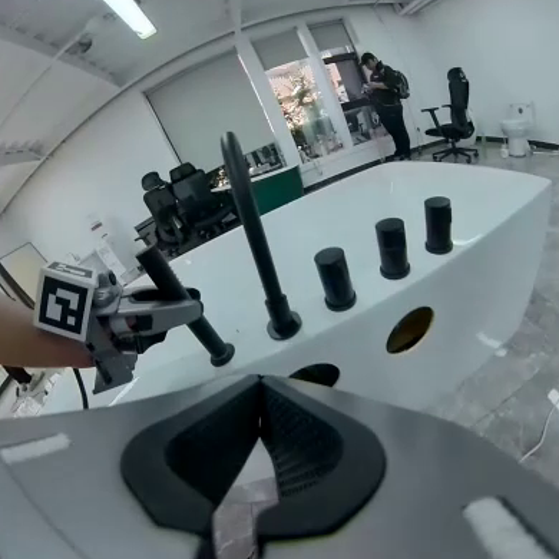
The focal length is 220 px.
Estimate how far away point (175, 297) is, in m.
0.258
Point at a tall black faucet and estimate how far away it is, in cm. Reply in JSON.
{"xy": [255, 241], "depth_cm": 25.8}
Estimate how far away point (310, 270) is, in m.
0.426
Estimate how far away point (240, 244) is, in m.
0.751
